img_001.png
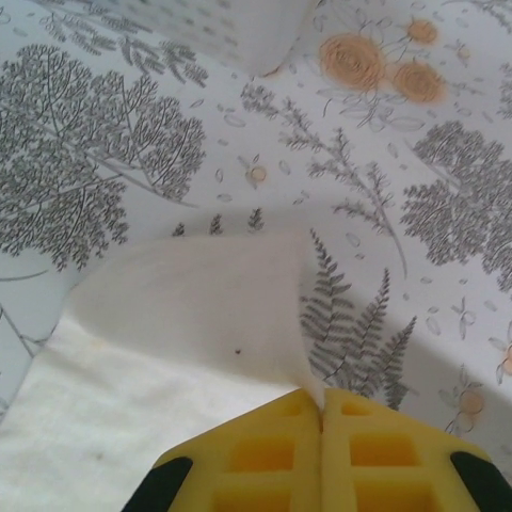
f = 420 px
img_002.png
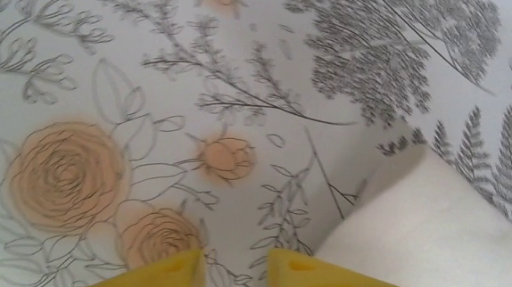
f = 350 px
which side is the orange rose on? left
